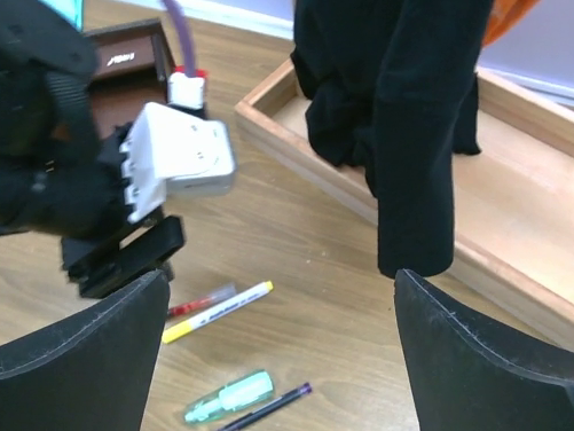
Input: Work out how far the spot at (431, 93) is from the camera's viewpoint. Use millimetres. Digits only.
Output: 225
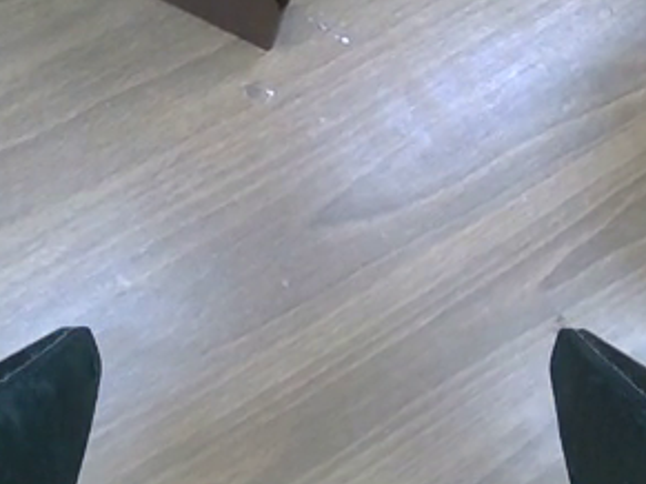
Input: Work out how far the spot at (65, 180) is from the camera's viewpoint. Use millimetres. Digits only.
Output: 330
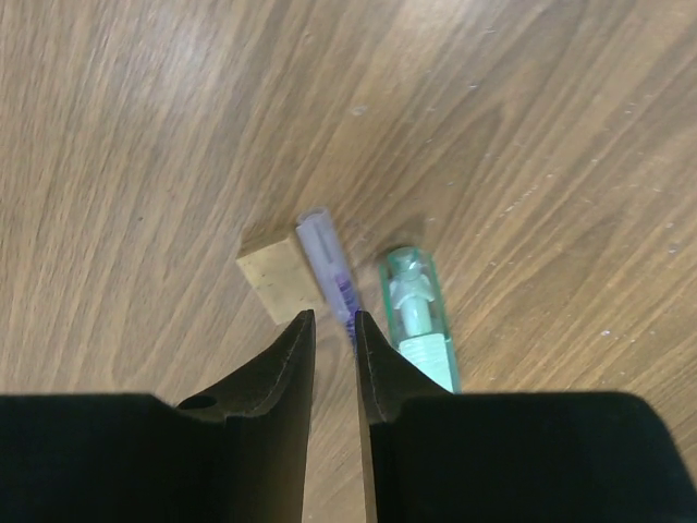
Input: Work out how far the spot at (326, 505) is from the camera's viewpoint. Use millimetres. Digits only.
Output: 250
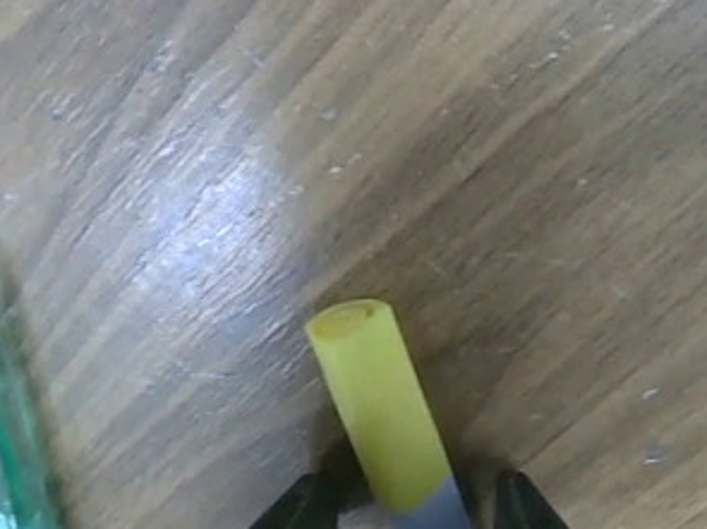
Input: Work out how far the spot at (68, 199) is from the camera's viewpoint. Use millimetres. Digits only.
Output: 133
